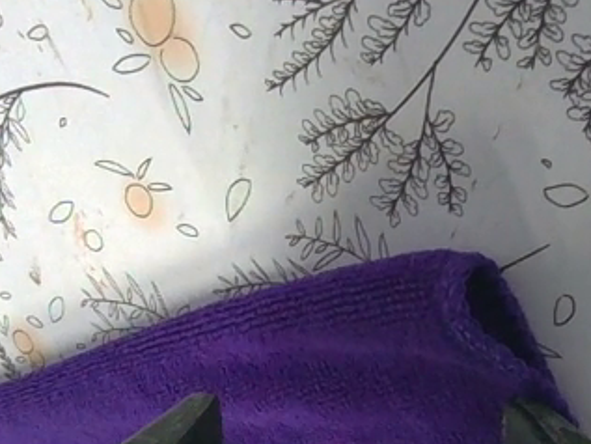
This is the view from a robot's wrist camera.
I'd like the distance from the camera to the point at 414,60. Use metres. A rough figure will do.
0.14
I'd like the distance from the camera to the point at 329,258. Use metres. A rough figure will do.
0.16
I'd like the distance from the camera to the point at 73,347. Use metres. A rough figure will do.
0.23
